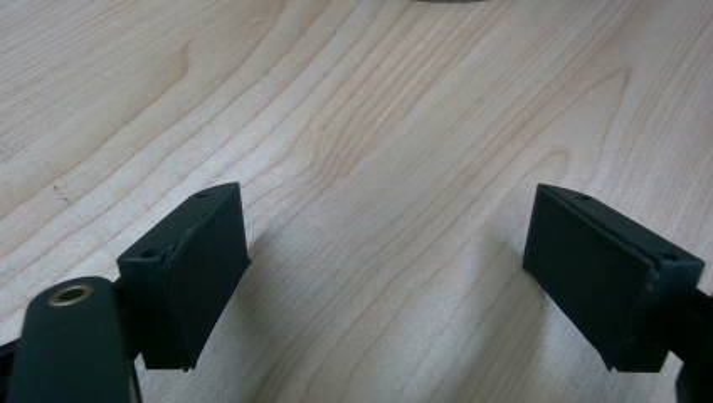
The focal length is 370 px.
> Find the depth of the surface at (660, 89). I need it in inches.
5.1
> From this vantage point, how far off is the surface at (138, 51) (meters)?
0.138
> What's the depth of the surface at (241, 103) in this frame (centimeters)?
12.7
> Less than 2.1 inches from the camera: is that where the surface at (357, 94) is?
Nope
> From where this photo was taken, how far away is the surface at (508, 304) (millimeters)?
97
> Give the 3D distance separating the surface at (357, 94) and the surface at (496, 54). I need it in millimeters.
56
